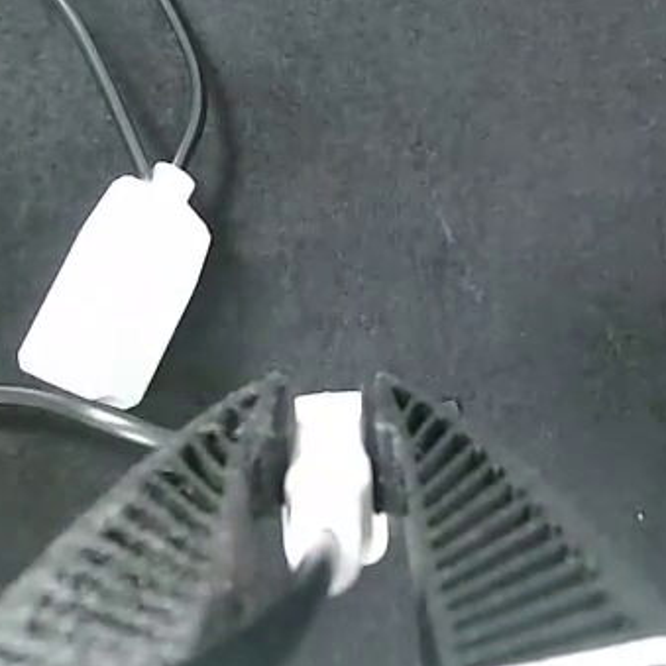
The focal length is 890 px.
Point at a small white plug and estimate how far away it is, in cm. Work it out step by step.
Location: (331, 494)
Edges: (283, 497), (371, 490)
Size in the image = sqrt((371 - 283)^2 + (497 - 490)^2) = 88 px
Real size ≈ 1.2 cm
Distance from the camera = focal length * real size / size in the image = 890 * 1.2 / 88 = 12.1 cm
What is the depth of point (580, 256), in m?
0.220
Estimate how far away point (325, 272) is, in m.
0.221
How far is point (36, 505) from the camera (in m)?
0.212
